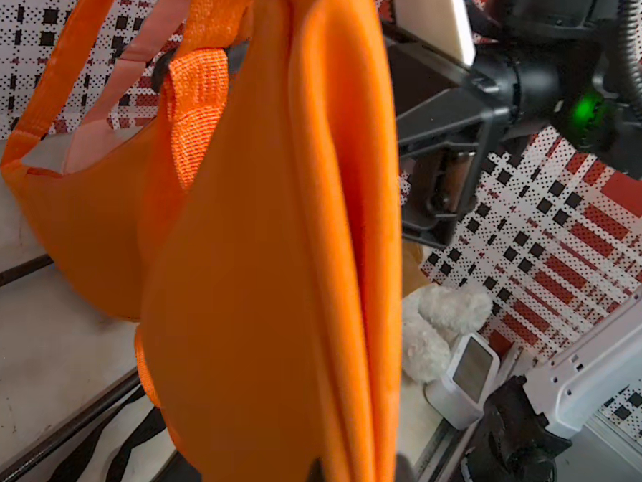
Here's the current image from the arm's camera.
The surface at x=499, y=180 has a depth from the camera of 79.9cm.
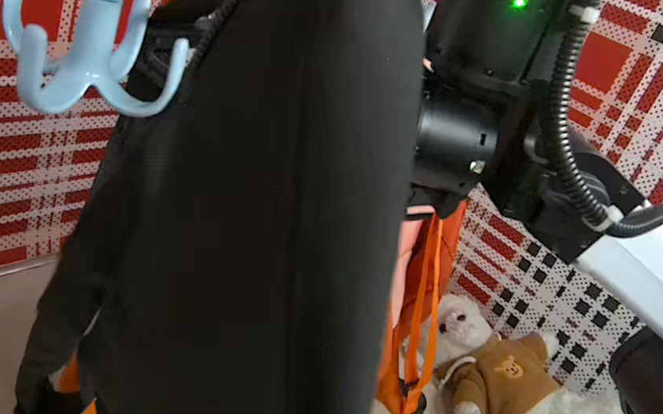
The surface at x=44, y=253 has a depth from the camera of 79.9cm.
